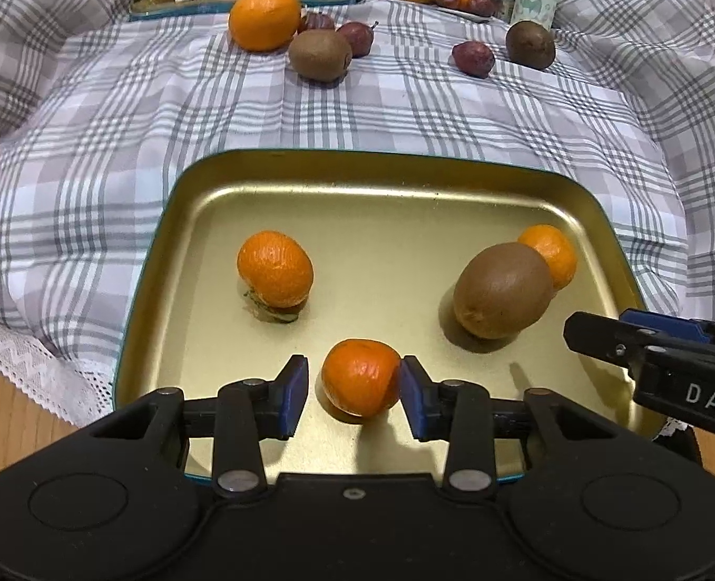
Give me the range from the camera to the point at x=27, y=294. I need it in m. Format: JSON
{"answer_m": 0.217}
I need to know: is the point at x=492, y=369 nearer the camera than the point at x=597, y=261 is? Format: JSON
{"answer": true}
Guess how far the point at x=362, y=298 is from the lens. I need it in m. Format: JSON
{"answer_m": 0.237}
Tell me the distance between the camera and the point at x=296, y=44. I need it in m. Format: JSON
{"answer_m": 0.285}
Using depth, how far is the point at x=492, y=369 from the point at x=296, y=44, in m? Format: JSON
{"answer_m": 0.296}
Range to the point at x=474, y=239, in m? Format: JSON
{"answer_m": 0.269}
